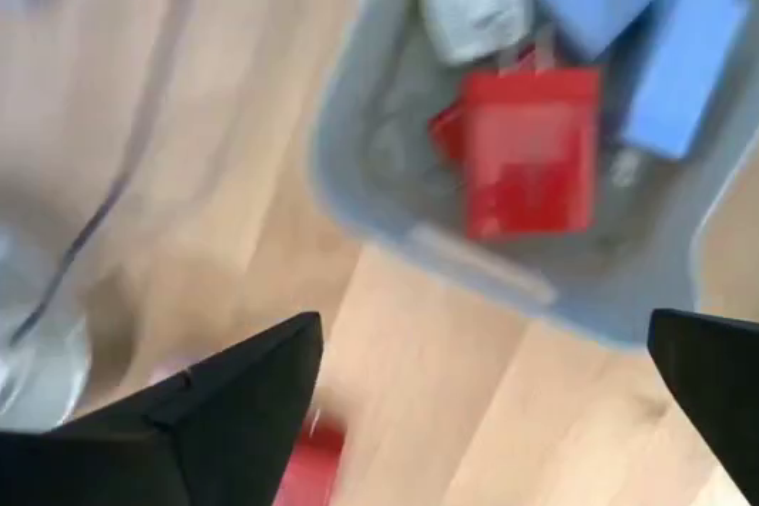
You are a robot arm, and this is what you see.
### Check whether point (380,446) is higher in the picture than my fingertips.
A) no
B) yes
A)

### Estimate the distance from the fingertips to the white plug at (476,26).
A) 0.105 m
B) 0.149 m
A)

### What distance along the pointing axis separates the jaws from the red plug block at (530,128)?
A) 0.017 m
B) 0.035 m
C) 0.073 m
C)

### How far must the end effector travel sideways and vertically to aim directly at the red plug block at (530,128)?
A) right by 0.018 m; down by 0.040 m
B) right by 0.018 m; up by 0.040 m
B)

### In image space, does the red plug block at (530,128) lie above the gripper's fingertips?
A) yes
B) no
A)

